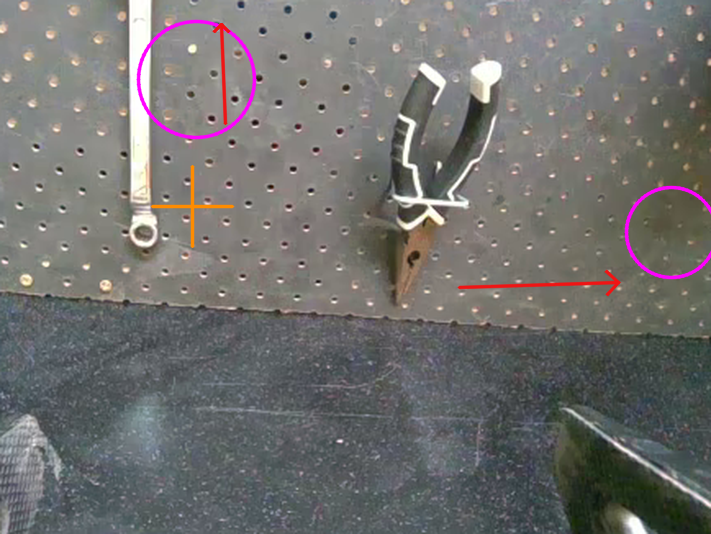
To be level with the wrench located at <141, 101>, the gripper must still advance 235 millimetres.
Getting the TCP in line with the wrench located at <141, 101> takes 98 millimetres to the left and 14 millimetres up.
